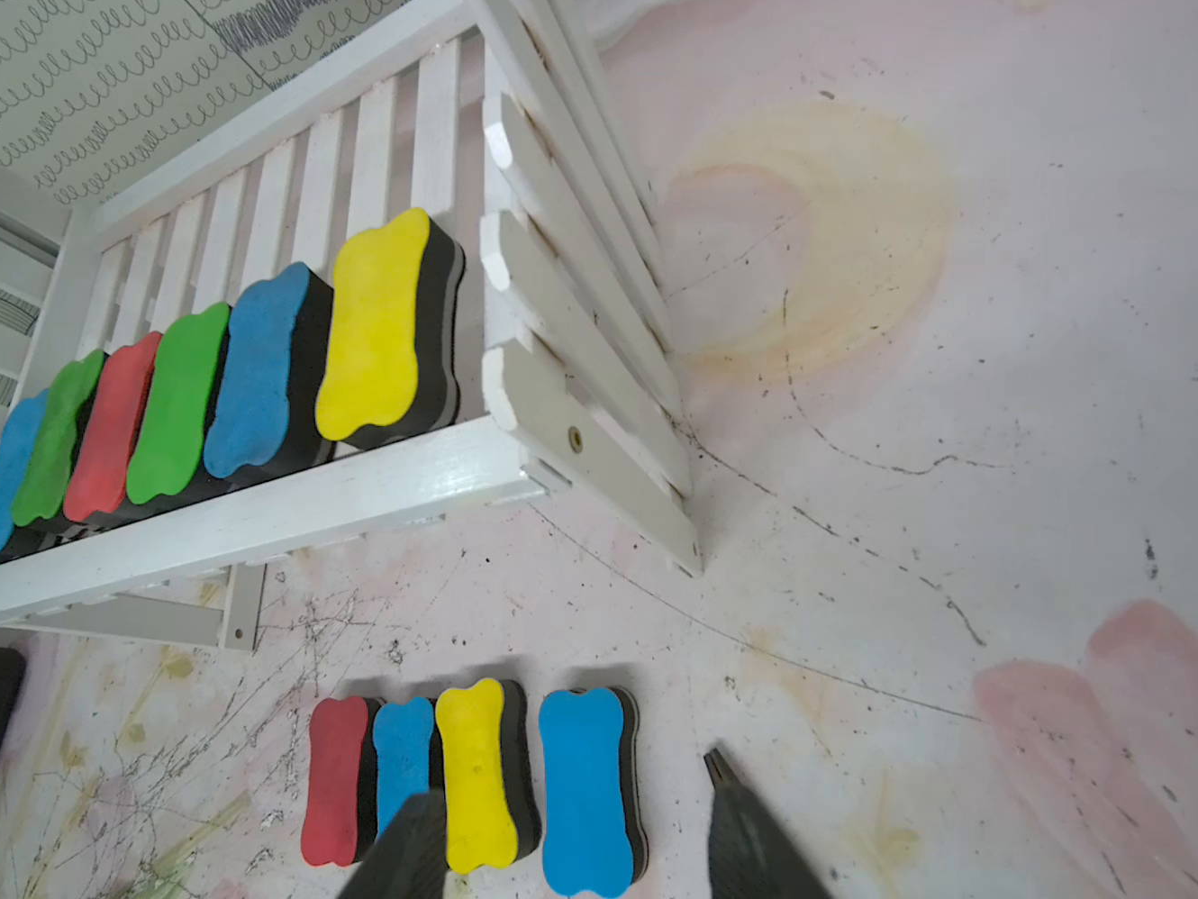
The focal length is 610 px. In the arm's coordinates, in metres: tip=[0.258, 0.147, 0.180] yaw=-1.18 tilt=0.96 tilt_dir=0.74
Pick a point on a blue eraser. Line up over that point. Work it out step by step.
Blue eraser: pixel (594, 846)
Spot straight below the gripper: (762, 789)
Error right in the picture ≈ -0.062 m
Error up in the picture ≈ -0.020 m
Picture right, in the arm's axes = (cos(yaw), sin(yaw)) = (cos(-1.18), sin(-1.18)) = (0.381, -0.925)
Picture up, in the arm's axes = (-sin(yaw), cos(yaw)) = (0.925, 0.381)
Move = error right × picture right + error up × picture up = -0.062 × (0.381, -0.925) + (-0.020) × (0.925, 0.381) = (-0.042, 0.050) m
New position = tip + move = (0.258, 0.147) + (-0.042, 0.050) = (0.216, 0.197) m
Distance to move = √((-0.042)² + 0.050²) = 0.065 m
Lined up to begin with (within 0.02 m)? 0.065 ≥ 0.02, so no
